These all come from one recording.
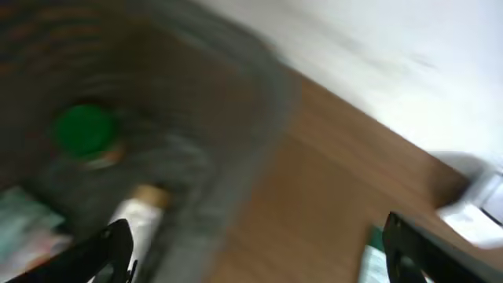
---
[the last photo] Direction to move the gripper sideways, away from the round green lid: right.
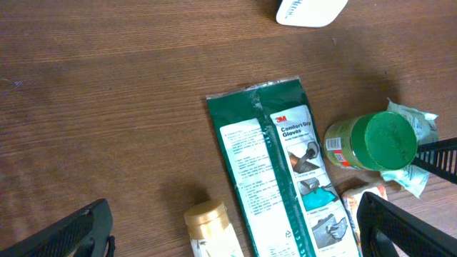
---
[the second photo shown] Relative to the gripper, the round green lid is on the right.
